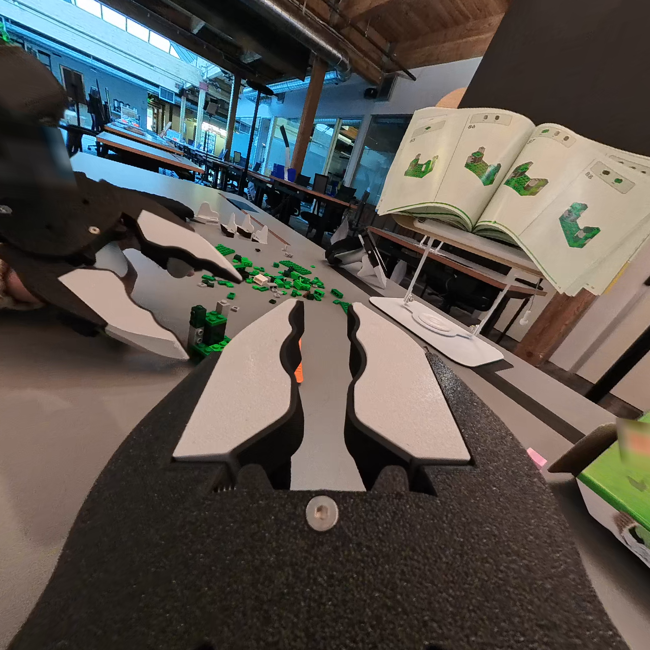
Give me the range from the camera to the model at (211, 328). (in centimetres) 22.2 centimetres
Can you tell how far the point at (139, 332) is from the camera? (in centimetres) 19.0 centimetres
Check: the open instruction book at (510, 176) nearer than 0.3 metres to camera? nope
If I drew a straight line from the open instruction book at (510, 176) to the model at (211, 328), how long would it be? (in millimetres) 447 millimetres
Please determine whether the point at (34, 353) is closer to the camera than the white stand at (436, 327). yep
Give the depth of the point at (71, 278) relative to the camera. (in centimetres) 17.8 centimetres
